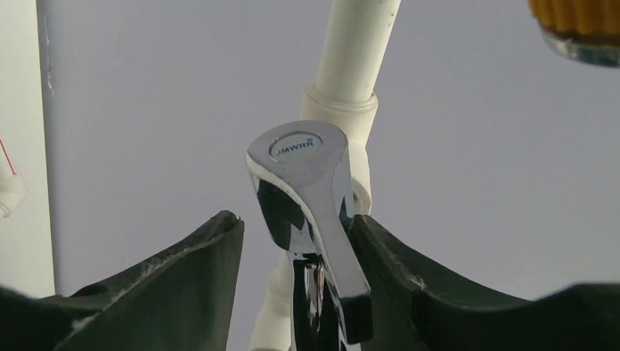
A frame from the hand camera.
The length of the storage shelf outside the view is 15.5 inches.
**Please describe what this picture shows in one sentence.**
The picture shows a shiny chrome fixture resembling a faucet between two black gripper fingers, with a white pipe and a plain grey surface behind it and part of an orange ribbed object at the upper right.

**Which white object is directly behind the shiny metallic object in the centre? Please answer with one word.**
Pipe

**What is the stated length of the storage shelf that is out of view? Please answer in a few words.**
15.5 inches

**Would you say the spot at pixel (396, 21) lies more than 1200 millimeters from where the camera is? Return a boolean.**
False

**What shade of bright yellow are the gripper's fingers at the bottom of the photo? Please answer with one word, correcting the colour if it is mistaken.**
Black

